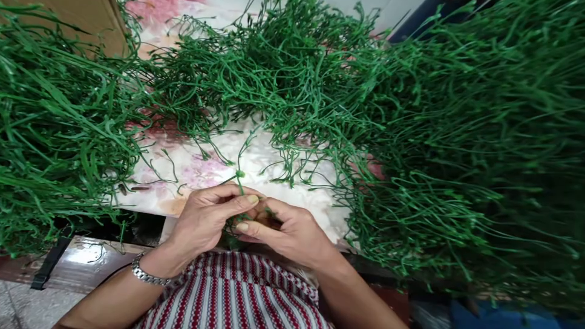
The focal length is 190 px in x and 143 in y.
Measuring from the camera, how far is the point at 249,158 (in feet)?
0.972

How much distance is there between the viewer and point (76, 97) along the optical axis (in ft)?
0.524

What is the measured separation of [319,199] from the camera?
11.92 inches

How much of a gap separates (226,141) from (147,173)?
0.450ft

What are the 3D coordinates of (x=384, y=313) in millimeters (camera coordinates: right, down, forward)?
(100, 220, 234)

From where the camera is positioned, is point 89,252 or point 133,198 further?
point 89,252

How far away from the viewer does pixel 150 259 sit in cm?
14.6

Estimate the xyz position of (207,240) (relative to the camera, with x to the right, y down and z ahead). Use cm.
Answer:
(-7.8, 9.7, 16.1)

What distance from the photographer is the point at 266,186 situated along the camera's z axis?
285 millimetres

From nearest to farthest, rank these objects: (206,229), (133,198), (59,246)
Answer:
(206,229) → (133,198) → (59,246)

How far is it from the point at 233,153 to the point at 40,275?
0.613 meters

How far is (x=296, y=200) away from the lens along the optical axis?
29.0 centimetres

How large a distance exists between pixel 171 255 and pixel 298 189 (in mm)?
205

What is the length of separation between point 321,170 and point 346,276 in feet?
0.613

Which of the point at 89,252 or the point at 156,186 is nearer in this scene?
the point at 156,186

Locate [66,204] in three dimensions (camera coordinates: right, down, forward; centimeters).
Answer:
(-21.7, 4.9, 12.5)

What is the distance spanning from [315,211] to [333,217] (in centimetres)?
2.7

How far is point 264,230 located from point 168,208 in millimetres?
136

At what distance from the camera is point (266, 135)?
328 mm

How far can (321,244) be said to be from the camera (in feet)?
0.671

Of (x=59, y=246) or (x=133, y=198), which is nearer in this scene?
(x=133, y=198)

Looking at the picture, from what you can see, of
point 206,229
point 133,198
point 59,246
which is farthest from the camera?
point 59,246

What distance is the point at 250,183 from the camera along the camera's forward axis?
0.278 meters
